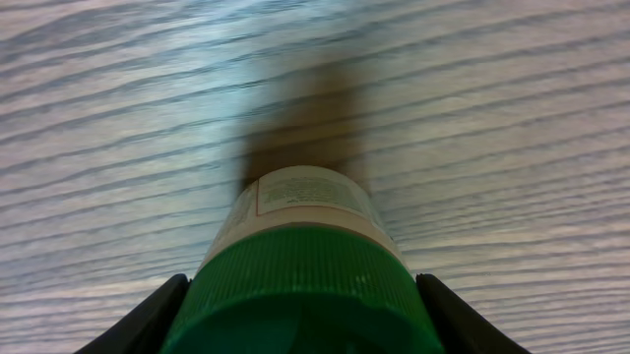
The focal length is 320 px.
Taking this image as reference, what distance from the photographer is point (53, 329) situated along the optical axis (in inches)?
6.54

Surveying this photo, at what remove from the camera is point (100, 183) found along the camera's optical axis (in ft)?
0.46

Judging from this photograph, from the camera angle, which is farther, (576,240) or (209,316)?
(576,240)

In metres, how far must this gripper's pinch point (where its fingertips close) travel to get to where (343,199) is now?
0.03

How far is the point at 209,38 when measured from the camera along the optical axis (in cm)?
12.3

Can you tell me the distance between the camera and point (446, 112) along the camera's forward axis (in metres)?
0.14

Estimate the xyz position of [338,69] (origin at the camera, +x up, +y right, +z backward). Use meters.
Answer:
(0.043, 0.010, -0.129)

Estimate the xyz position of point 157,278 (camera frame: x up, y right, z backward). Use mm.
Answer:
(-52, -77, -158)

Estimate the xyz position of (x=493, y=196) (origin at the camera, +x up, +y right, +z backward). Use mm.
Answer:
(-10, 86, -151)

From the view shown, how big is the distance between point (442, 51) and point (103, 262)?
0.18m

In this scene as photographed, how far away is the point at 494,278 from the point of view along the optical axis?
0.546ft

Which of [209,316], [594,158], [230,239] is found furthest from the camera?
[594,158]

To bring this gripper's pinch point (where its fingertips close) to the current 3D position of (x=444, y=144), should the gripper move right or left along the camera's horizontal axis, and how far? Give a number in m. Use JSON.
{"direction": "right", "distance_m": 0.059}

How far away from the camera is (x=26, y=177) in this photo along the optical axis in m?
0.14

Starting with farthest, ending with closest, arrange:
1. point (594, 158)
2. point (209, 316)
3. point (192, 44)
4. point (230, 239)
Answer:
point (594, 158), point (192, 44), point (230, 239), point (209, 316)

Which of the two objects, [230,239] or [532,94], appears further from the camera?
[532,94]

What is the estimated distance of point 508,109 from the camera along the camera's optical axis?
0.14 metres

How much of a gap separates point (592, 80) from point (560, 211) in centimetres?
6.2

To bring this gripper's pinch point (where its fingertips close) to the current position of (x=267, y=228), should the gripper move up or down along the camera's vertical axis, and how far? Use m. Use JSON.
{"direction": "up", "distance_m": 0.022}

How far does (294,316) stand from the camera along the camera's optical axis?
61 mm

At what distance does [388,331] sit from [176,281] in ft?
0.18

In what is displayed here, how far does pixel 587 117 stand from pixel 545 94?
23mm

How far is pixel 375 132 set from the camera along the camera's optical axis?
138 mm

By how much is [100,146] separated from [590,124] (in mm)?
214

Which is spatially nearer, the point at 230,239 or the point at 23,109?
the point at 230,239

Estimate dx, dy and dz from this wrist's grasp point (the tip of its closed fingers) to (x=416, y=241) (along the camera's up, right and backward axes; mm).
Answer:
(2, 52, -62)

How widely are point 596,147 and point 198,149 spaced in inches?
7.03
